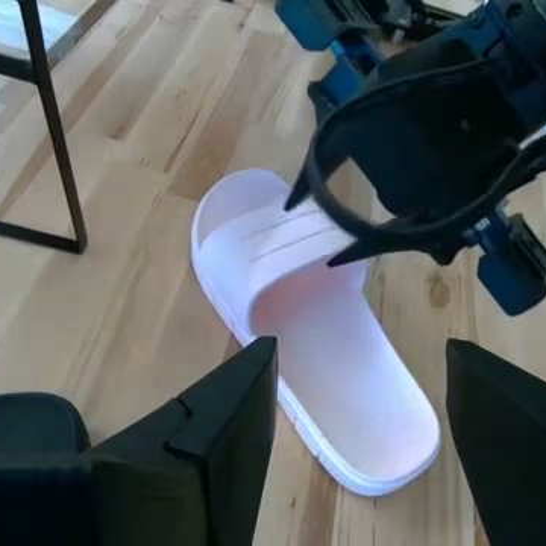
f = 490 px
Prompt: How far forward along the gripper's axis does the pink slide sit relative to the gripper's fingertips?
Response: 18 centimetres

